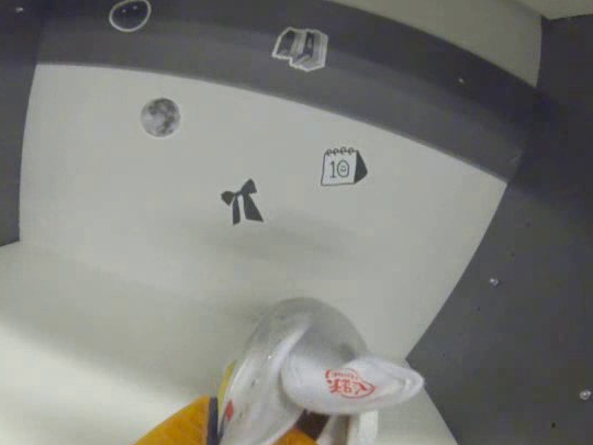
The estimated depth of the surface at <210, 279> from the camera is 34 cm.
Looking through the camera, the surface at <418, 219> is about 31 cm away.
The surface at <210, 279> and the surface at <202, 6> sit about 30 cm from each other.
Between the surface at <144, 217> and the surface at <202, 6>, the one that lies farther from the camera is the surface at <144, 217>.
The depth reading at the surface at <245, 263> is 33 cm.
